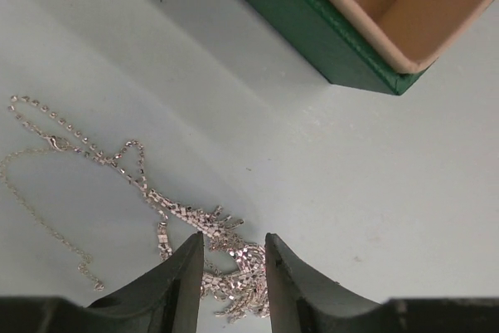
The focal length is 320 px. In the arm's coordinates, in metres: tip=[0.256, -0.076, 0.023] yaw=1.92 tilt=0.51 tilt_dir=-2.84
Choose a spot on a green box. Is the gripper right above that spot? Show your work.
Green box: pixel (333, 49)
Going straight down, the gripper lands at: (232, 226)
Offset right in the picture ≈ 0.031 m
Offset up in the picture ≈ 0.078 m
Picture right, in the arm's axes = (cos(yaw), sin(yaw)) = (cos(1.92), sin(1.92)) = (-0.342, 0.940)
Picture up, in the arm's axes = (-sin(yaw), cos(yaw)) = (-0.940, -0.342)
Move = offset right * picture right + offset up * picture up = 0.031 * (-0.342, 0.940) + 0.078 * (-0.940, -0.342) = (-0.084, 0.002) m
New position = tip + move = (0.256, -0.076) + (-0.084, 0.002) = (0.172, -0.074) m
Length of the move = sqrt((-0.084)^2 + 0.002^2) = 0.084 m
Lined up (within 0.02 m)? 0.084 >= 0.02, so no
